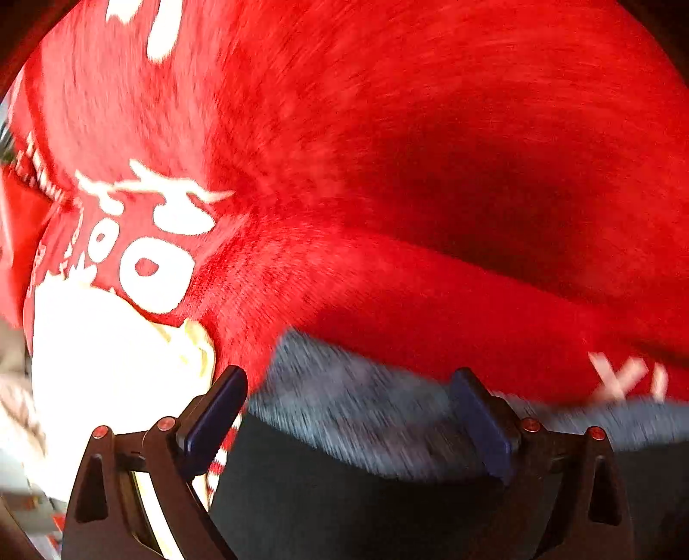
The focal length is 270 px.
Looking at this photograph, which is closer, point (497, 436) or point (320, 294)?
point (497, 436)

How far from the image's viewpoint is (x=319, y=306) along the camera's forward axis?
0.170 meters

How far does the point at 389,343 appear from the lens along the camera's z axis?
0.511ft

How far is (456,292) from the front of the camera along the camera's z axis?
16.0cm

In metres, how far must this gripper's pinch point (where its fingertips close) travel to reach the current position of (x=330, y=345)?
0.020

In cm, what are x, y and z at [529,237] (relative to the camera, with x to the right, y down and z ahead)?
(10.2, -3.1, 12.3)

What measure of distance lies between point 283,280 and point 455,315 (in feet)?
0.381

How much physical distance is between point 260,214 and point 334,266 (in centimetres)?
7.8

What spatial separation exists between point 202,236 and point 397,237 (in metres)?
0.167

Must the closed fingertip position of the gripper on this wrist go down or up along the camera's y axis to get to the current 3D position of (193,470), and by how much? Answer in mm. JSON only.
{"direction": "down", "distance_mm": 21}

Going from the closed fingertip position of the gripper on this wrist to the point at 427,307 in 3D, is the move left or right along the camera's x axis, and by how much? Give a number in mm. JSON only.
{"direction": "right", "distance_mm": 50}

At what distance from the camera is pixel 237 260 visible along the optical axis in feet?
0.634

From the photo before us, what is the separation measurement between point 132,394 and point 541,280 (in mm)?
331

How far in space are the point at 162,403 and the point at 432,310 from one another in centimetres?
20.7

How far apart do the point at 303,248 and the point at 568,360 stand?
0.207m

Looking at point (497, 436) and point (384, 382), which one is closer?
point (497, 436)

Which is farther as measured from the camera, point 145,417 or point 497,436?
point 145,417

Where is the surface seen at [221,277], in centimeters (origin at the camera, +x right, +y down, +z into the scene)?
(-9.8, -1.2, 19.1)

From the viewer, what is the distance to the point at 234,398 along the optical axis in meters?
0.100

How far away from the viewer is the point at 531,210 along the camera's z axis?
10.7 cm

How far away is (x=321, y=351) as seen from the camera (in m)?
0.145

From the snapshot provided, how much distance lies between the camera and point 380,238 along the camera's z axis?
0.585ft

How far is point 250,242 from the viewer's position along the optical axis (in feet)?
0.644

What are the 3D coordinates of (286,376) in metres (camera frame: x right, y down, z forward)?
(-0.034, 0.046, 0.140)

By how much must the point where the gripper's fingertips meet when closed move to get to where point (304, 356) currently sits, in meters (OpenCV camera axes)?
(-0.024, 0.001, 0.014)
